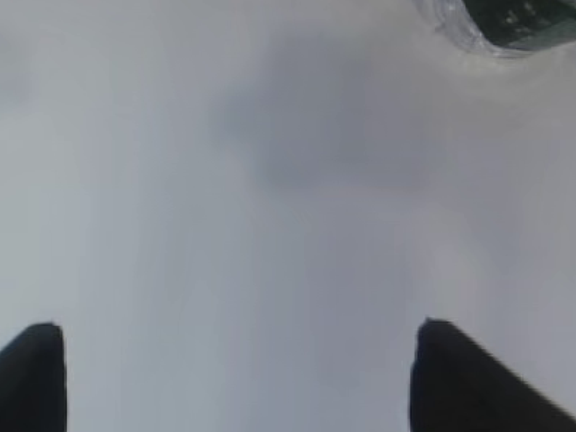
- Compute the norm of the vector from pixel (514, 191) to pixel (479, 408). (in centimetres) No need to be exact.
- Roughly 25 cm.
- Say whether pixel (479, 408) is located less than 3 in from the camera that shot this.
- Nope.
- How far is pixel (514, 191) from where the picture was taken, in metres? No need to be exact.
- Roughly 0.33 m.
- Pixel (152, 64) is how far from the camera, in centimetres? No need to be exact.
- Roughly 29 cm.
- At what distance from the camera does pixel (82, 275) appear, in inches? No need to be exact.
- Roughly 11 in.
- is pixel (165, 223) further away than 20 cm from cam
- Yep.
